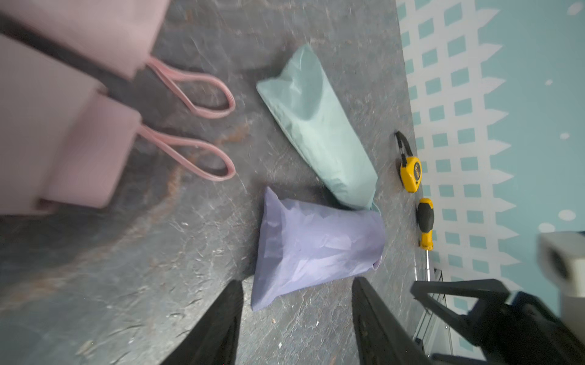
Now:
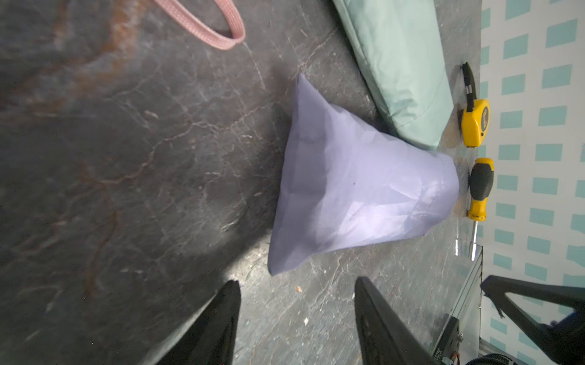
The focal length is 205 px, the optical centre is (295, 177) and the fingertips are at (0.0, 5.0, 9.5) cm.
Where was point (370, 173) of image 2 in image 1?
[311, 241]
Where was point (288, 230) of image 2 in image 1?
[262, 282]
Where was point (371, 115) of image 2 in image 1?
[321, 188]
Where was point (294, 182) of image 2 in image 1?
[265, 251]
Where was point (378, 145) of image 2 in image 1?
[316, 222]
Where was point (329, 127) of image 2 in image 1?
[283, 219]
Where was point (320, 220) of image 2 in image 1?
[280, 275]
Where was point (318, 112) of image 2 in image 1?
[277, 210]
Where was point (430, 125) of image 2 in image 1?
[359, 195]
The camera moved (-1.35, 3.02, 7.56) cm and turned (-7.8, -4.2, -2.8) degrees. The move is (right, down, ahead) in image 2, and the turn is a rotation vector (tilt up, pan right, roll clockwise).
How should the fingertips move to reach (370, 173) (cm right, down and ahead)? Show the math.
Match in image 1: (311, 241)
Lens distortion: small
Corrected for the turn = (311, 241) rotated by (7.8, 4.2, 2.8) degrees = (323, 213)
Parallax in x = 323 − 370 = -47 px
Pixels from centre = 323 − 295 = 28 px
Depth = (focal length × move right − pixels from centre × move ahead) / parallax = (205 × (-1.35) − 28 × 7.56) / (-47) = (-276.75 − 211.68) / (-47) = -488.43 / (-47) = 10.4 cm
Right of the camera = (x − centre x) × depth / focal length = (370 − 295) × 10.4 / 205 = 3.8 cm
Down from the camera = (y − centre y) × depth / focal length = (173 − 177) × 10.4 / 205 = -0.2 cm
Offset = (right, down, depth) − fingertips = (3.8, -0.2, 10.4) − (0.0, 5.0, 9.5) = (3.8, -5.2, 0.9) cm
Between the fingers? no
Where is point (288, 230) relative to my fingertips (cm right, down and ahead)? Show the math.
Match in image 1: (262, 282)
Lens distortion: small, but non-square pixels can throw off triangulation
Estimated depth ≈ 9.5 cm
Right of the camera ≈ -0.3 cm
Down from the camera ≈ 2.3 cm
Offset = (right, down, depth) − fingertips = (-0.3, 2.3, 9.5) − (0.0, 5.0, 9.5) = (-0.3, -2.7, 0.0) cm
Between the fingers? no
